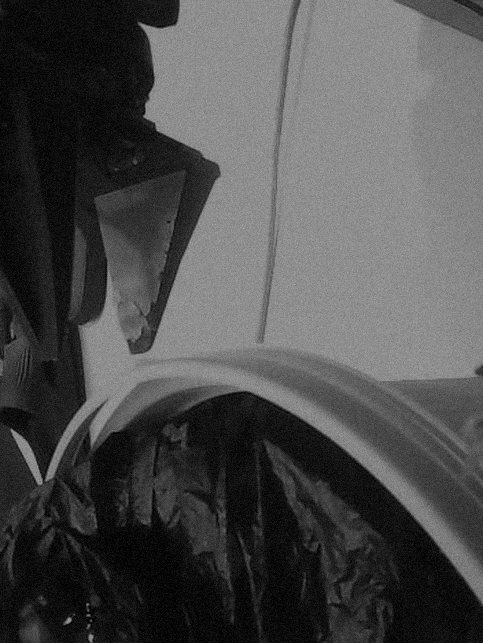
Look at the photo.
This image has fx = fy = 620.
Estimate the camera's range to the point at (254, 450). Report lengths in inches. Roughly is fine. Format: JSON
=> {"result_in": 8}
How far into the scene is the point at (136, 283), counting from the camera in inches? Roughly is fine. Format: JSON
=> {"result_in": 10}
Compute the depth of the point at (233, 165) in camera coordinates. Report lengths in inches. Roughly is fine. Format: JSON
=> {"result_in": 23}
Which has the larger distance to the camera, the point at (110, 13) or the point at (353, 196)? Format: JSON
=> {"result": "point at (353, 196)"}
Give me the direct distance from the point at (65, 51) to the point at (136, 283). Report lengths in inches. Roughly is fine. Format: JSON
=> {"result_in": 3}
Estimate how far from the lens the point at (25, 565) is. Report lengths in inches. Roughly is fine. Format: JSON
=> {"result_in": 8}
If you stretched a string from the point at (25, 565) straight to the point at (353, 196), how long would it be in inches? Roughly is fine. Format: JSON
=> {"result_in": 15}
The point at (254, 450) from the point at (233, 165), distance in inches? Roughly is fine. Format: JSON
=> {"result_in": 17}
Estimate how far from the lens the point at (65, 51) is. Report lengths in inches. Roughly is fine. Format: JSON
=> {"result_in": 8}
